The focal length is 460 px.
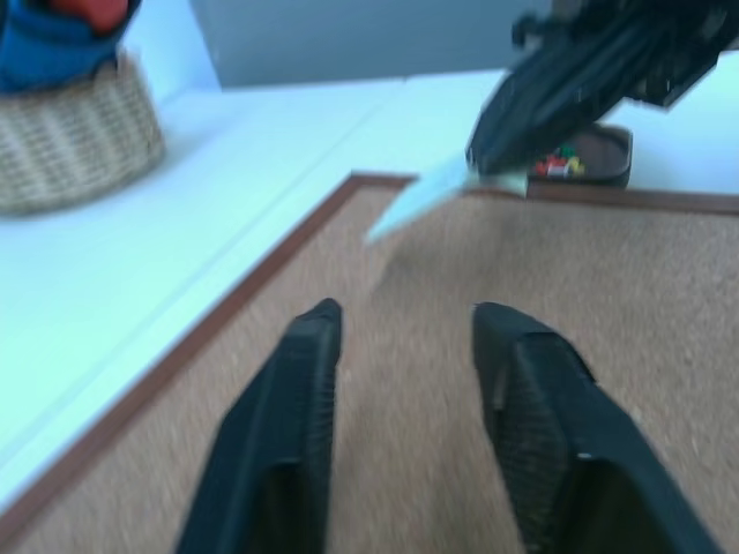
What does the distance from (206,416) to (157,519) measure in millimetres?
45

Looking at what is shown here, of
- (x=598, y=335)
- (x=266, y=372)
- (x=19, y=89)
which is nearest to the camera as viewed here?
(x=266, y=372)

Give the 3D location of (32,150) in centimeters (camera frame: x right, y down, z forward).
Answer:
(-30.9, -12.1, 41.6)

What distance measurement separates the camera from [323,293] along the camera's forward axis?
25.3 centimetres

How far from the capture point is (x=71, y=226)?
410mm

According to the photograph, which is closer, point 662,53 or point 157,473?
point 662,53

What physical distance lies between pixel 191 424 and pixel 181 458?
17 mm

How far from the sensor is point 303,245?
299 mm

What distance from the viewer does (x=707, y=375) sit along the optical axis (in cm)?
16.8

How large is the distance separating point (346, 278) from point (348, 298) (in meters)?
0.017

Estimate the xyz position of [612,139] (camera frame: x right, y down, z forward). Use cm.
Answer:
(17.6, -10.3, 32.5)

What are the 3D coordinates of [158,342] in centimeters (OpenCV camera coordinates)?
(-11.9, 3.5, 25.9)

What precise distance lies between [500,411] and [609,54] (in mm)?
131

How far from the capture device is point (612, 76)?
0.475 ft

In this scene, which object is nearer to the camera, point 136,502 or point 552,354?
point 552,354

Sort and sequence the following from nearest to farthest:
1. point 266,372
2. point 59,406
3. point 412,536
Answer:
point 266,372
point 412,536
point 59,406

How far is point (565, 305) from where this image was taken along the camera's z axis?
212 mm

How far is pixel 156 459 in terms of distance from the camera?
0.184 metres

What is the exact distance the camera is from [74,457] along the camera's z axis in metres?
0.190

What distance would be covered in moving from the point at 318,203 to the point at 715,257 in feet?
0.844

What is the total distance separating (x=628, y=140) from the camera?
313mm

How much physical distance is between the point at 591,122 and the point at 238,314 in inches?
7.54

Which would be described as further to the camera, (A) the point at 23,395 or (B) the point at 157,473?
(A) the point at 23,395
